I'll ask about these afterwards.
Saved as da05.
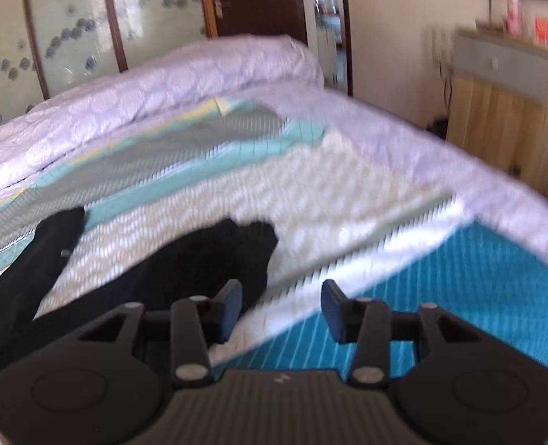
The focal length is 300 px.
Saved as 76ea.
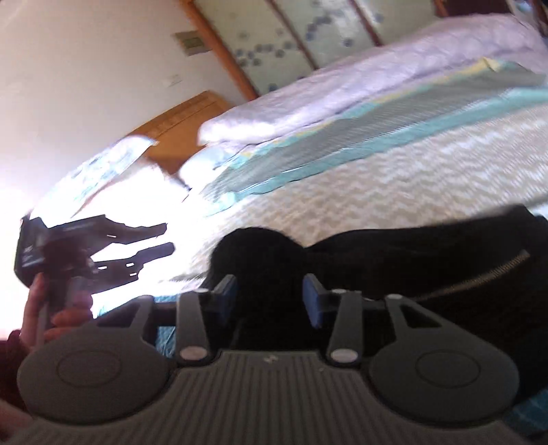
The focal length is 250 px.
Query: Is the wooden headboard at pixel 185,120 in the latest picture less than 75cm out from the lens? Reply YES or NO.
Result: NO
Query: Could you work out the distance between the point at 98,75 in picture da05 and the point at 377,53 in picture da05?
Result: about 187cm
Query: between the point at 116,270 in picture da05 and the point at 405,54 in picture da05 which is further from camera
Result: the point at 405,54 in picture da05
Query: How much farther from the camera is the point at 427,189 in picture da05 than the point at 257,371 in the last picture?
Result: 33cm
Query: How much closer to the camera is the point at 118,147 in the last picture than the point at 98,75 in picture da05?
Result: 75cm
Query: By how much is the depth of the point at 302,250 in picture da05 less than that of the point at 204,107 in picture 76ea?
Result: 146cm
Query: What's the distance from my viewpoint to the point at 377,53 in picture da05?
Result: about 154cm
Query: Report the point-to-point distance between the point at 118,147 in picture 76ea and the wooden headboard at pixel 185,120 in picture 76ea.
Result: about 82cm
